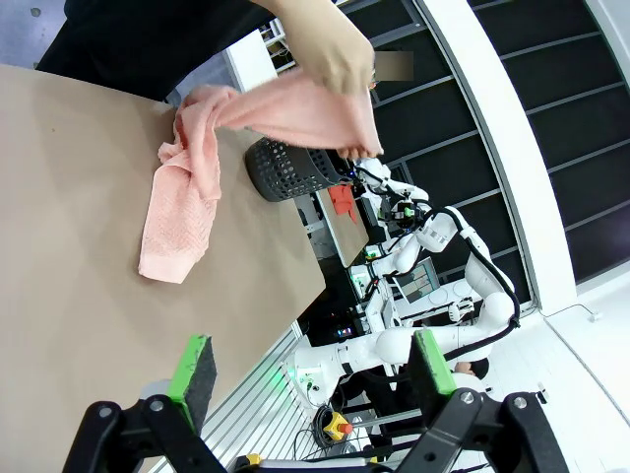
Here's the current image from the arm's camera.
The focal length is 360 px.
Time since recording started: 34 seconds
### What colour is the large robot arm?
The large robot arm is white with black parts.

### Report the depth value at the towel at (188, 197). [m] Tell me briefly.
The depth at the towel at (188, 197) is 0.66 m.

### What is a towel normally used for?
Drying things

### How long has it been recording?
34 seconds

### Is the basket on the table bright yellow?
No, the basket is dark grey or black.

